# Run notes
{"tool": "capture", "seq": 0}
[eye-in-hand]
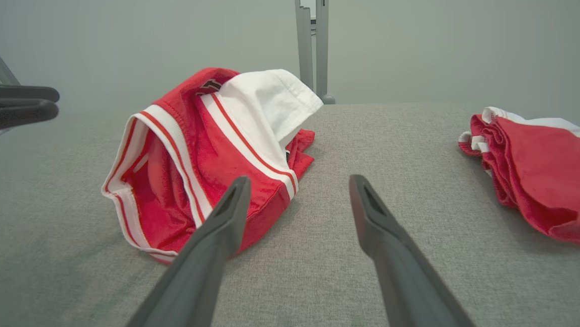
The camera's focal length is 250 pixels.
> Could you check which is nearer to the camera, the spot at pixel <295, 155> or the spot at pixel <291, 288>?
spot at pixel <291, 288>
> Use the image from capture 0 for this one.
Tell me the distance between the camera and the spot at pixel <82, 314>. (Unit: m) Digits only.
0.189
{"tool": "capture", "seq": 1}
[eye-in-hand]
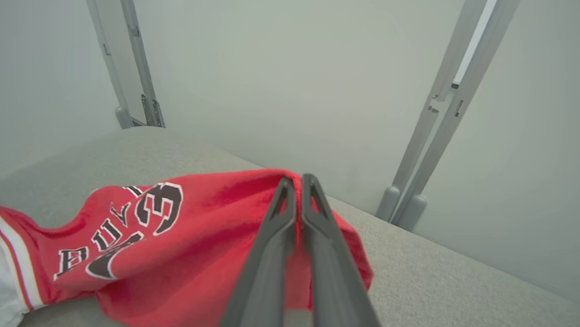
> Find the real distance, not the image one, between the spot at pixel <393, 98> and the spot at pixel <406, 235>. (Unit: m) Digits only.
0.322
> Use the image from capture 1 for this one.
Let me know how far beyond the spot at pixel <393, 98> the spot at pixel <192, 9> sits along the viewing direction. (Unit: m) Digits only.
0.149
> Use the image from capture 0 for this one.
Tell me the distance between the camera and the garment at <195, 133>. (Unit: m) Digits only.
0.215
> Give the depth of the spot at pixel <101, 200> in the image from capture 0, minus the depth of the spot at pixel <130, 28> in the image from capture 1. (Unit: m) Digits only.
-0.576
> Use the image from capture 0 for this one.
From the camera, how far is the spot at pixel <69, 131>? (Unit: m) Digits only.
0.426
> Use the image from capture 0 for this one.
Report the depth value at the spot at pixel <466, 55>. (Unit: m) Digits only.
0.625
